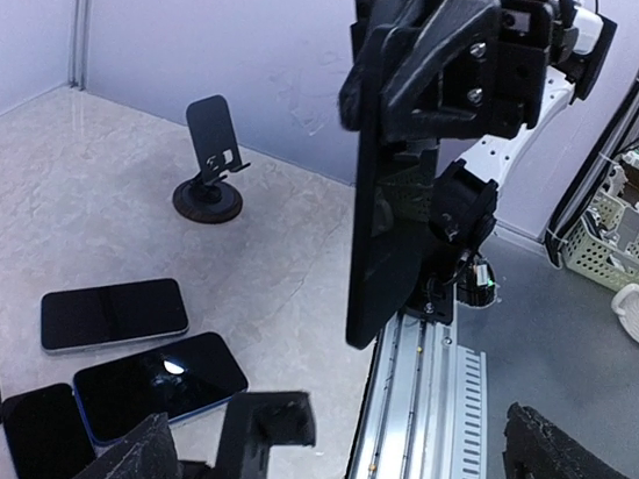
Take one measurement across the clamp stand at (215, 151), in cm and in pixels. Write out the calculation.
Actual size ≈ 15.5 cm
Edge pixels: (204, 222), (224, 98)
Size in the image = sqrt((224 - 204)^2 + (222 - 98)^2) = 126 px
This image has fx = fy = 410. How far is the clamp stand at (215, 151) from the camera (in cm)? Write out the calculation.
Depth = focal length * actual size / size in the image = 410 * 15.5 / 126 = 50.4 cm
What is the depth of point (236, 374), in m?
0.342
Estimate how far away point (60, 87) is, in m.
0.653
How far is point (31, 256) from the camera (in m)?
0.363
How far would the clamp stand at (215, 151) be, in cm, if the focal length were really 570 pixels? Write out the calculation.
Depth = focal length * actual size / size in the image = 570 * 15.5 / 126 = 70.1 cm
